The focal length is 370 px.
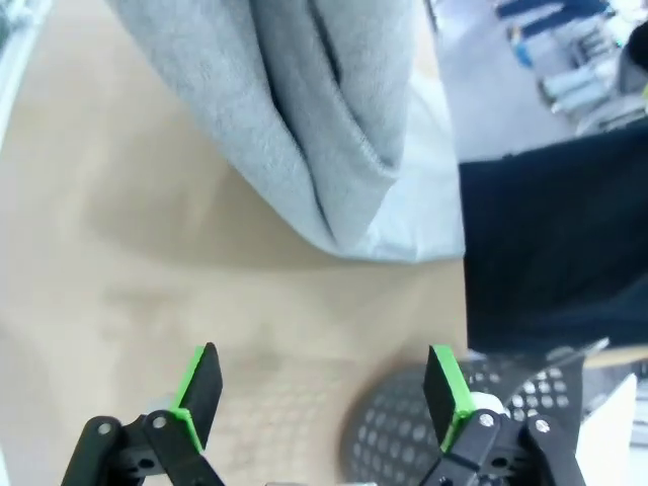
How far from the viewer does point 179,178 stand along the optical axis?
12.78 inches

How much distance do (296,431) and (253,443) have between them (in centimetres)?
4.7

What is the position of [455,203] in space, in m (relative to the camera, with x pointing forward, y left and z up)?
(0.502, -0.189, 0.069)

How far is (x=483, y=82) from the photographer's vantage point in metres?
2.080

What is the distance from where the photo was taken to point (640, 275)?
0.309 meters

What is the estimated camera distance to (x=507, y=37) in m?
2.424

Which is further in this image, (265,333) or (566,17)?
(566,17)

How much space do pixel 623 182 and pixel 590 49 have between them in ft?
14.427

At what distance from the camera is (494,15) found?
2.394 meters

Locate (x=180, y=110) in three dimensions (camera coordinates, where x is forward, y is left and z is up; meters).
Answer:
(0.330, 0.144, 0.141)

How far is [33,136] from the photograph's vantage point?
0.255 m

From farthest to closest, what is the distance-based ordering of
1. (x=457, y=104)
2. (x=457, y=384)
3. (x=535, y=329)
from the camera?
(x=457, y=104) → (x=535, y=329) → (x=457, y=384)

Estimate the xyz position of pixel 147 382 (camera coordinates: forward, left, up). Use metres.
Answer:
(0.287, 0.158, -0.117)

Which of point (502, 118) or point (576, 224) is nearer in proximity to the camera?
point (576, 224)

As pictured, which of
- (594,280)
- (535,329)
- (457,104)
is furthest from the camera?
(457,104)

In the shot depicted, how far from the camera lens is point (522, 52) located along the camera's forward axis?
8.099 feet

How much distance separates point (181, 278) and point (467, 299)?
405 millimetres

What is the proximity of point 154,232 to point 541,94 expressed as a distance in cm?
327.5

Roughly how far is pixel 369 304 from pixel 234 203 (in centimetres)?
18.5

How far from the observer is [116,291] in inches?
11.24

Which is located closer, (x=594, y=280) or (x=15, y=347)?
(x=15, y=347)

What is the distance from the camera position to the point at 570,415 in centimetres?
30.7

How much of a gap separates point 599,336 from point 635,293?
103mm
